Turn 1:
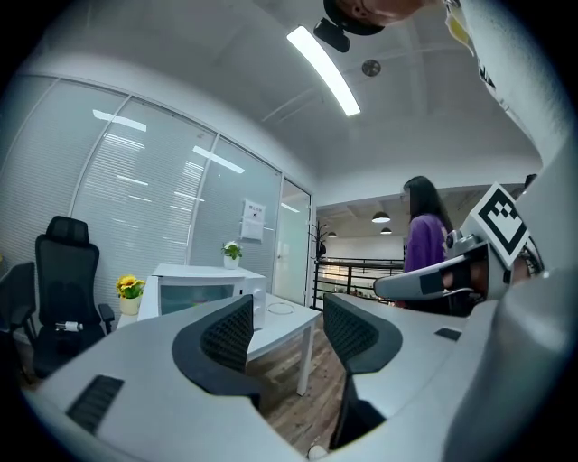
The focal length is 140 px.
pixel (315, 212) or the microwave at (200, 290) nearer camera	The microwave at (200, 290)
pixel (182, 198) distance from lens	1.1 meters
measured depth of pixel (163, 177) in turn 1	1.0 meters
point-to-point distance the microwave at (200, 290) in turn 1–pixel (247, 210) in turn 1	1.3 meters
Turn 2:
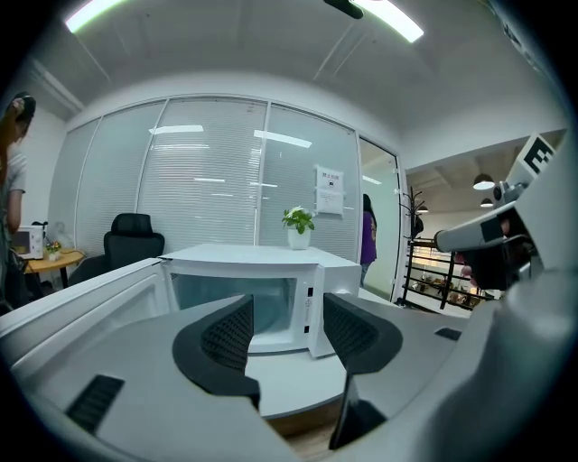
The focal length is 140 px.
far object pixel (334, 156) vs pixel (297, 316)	Pixel (334, 156)
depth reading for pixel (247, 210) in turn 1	1.7 meters
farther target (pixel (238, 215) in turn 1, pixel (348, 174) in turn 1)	Pixel (348, 174) in turn 1
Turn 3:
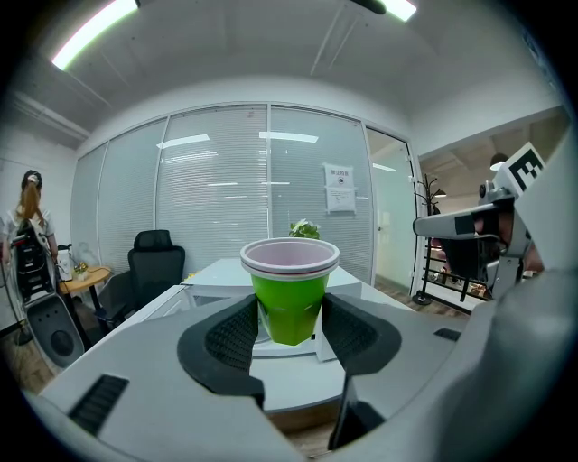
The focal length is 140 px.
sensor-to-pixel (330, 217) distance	1.3 meters
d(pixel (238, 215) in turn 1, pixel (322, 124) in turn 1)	2.6 meters
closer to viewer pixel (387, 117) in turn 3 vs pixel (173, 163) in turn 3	Pixel (173, 163) in turn 3
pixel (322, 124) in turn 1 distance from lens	2.5 meters
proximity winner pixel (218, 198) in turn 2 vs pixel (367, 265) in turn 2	Pixel (218, 198) in turn 2
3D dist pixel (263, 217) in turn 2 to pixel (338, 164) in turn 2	1.0 meters
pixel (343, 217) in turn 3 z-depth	1.3 meters
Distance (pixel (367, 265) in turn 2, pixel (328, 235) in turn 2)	0.8 meters
